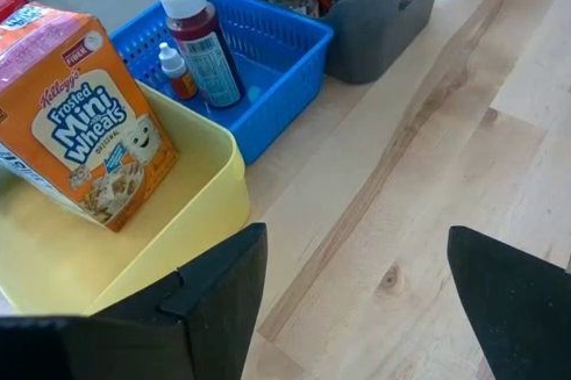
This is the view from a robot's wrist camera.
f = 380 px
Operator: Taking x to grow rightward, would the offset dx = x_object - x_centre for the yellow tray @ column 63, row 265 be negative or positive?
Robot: Negative.
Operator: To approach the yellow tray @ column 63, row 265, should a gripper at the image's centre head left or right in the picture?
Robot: Left.
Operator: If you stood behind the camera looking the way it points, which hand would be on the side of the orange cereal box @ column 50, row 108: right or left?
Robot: Left.
